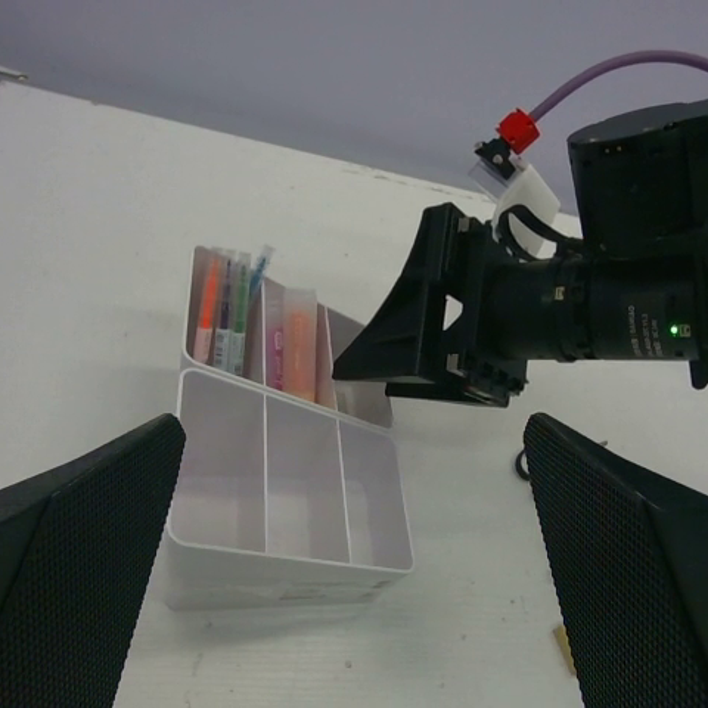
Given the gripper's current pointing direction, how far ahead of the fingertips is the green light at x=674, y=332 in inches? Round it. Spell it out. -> four inches
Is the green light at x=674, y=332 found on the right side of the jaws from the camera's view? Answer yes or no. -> yes
